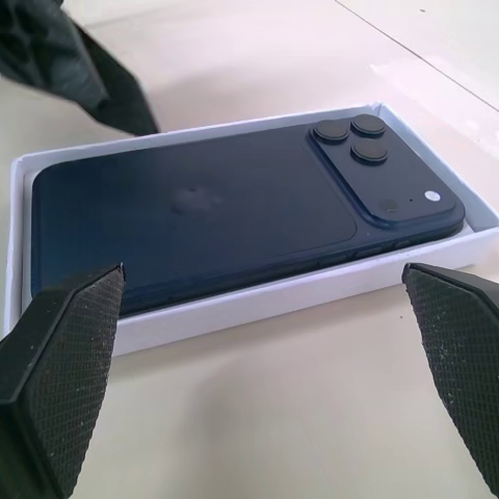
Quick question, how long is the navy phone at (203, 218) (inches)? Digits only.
6.5
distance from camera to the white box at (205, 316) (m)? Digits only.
0.140
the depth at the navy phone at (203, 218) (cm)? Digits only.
15.6
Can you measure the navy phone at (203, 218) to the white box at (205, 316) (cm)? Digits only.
3.8
